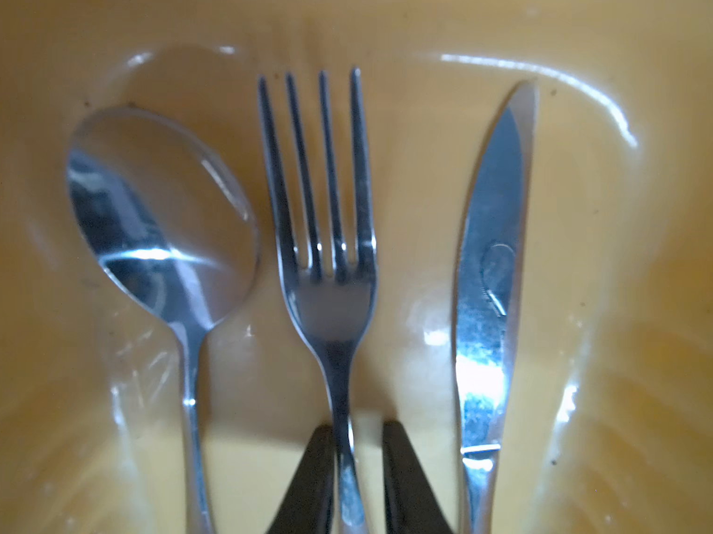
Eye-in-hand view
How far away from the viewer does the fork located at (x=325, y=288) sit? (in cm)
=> 7.6 cm
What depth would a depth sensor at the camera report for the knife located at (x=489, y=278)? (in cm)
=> 8.0 cm
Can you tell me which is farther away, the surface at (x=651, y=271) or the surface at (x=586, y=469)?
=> the surface at (x=586, y=469)
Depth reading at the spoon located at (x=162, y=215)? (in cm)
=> 6.2 cm
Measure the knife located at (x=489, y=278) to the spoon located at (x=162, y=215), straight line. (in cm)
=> 7.5 cm
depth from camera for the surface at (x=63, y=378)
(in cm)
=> 7.4 cm
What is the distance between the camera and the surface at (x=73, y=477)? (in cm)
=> 7.9 cm
